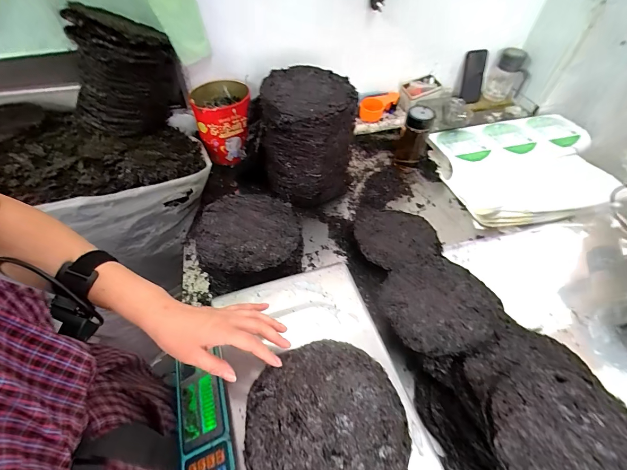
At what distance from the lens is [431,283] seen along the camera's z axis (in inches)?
24.00

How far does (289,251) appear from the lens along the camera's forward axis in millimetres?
604

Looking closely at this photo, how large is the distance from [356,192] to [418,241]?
241 mm

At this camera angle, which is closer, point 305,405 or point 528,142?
point 305,405

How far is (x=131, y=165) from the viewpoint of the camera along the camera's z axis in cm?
73.5

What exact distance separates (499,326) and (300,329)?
363mm

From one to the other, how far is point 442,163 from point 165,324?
0.890 meters

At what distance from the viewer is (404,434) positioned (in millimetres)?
375

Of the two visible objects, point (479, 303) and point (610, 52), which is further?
point (610, 52)

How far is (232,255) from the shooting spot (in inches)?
22.89

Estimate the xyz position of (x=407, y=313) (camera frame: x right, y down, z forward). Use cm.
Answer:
(17.4, 14.6, 57.1)

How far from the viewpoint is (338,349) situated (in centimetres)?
43.9

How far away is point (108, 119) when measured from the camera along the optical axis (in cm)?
76.7

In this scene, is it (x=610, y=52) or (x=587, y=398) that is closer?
(x=587, y=398)

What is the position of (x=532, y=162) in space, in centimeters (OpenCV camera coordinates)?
(65.9, -21.9, 92.8)

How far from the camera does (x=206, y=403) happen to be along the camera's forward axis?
44.2 centimetres

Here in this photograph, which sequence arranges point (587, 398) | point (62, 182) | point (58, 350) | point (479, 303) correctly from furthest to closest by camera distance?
point (62, 182), point (479, 303), point (587, 398), point (58, 350)

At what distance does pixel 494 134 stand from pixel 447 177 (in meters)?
0.228

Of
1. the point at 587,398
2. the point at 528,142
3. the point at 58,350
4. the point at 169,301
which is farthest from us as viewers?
the point at 528,142

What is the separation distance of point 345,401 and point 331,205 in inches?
21.65

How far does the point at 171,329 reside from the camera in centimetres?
34.2

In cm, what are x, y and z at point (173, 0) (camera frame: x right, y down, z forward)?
(-30.0, -50.4, 66.3)

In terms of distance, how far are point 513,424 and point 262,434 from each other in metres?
0.341
